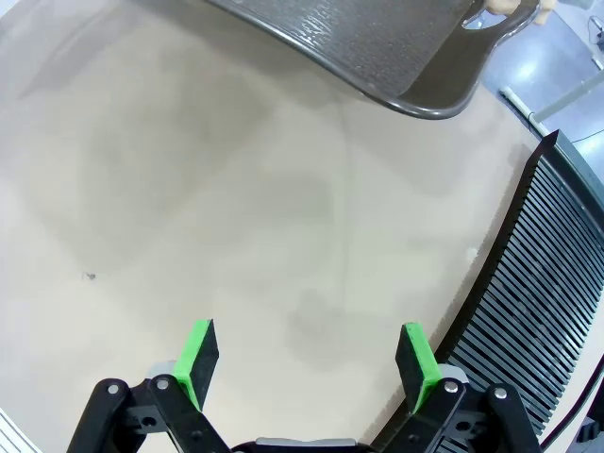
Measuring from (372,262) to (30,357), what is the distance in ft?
1.044

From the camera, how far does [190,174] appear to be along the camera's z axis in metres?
0.267

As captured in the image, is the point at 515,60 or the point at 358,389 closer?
the point at 358,389

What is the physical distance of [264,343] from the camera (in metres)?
0.255

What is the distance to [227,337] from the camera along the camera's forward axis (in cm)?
25.2

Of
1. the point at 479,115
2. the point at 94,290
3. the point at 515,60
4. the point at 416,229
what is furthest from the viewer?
the point at 515,60

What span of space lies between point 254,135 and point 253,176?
0.124 ft

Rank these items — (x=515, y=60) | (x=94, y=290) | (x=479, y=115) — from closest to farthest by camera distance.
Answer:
1. (x=94, y=290)
2. (x=479, y=115)
3. (x=515, y=60)

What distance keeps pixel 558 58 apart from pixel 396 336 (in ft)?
7.486

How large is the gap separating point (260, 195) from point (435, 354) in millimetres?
202

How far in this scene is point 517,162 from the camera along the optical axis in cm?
32.3

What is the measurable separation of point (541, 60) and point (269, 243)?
2171mm

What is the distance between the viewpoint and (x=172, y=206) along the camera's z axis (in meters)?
0.261

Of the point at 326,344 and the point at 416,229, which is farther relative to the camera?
the point at 416,229

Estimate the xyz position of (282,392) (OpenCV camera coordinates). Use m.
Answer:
(-0.016, 0.126, 0.251)

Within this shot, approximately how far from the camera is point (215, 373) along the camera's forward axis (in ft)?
0.806

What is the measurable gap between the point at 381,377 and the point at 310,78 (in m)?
0.274

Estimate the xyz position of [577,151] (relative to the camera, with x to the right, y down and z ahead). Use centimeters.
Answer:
(31.3, -9.3, 29.0)

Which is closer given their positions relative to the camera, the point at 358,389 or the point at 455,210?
the point at 358,389

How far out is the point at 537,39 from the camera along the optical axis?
151.0cm

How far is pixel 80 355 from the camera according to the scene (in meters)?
0.230

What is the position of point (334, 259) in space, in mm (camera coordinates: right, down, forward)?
(26, 21, 274)

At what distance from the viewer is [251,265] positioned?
0.263 m
